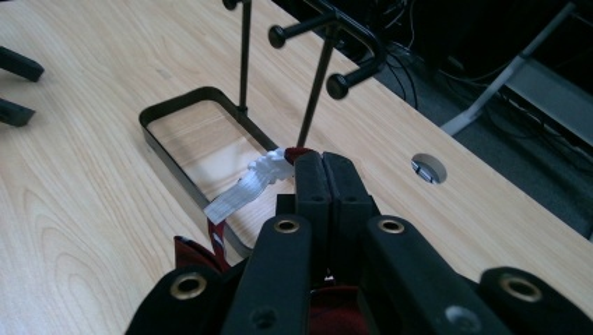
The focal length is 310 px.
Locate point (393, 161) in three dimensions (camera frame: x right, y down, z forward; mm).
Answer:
(125, -8, 390)

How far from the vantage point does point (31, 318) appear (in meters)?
0.220

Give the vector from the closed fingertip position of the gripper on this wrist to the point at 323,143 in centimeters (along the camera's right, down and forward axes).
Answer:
(2.6, -3.7, 27.2)

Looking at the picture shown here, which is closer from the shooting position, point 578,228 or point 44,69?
point 44,69

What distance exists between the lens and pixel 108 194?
0.940 ft

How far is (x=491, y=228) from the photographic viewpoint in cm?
35.9

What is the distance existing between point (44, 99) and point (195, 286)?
0.393 m

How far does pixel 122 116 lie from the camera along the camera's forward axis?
1.135 feet

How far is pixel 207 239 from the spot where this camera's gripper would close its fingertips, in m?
0.200

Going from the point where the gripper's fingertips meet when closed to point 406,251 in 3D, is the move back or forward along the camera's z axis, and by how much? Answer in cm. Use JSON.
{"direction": "back", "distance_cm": 4.9}

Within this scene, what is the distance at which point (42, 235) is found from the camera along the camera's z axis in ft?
0.834

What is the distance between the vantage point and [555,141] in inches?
64.28

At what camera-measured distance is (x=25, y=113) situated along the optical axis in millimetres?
298

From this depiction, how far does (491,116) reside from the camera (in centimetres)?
164.7

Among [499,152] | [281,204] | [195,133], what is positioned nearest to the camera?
[281,204]

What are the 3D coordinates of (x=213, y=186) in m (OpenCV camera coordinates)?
(-0.083, 0.019, 0.306)

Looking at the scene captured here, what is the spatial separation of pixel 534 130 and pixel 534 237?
5.469ft

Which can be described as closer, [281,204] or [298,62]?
[281,204]

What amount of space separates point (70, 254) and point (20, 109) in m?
0.160

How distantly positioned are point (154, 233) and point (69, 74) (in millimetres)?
245

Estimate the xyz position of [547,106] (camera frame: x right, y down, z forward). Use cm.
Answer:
(109.4, -26.4, 131.1)

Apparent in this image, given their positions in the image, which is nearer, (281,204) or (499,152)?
(281,204)

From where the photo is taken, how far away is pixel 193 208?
0.969 ft

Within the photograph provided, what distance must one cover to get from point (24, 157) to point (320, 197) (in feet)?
1.121

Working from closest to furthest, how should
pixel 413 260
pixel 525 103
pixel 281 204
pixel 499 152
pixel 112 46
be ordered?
pixel 413 260 < pixel 281 204 < pixel 112 46 < pixel 499 152 < pixel 525 103

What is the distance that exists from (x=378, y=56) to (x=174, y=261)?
22.9 centimetres

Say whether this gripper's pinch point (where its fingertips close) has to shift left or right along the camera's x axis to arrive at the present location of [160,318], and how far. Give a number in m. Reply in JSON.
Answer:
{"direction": "left", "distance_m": 0.032}
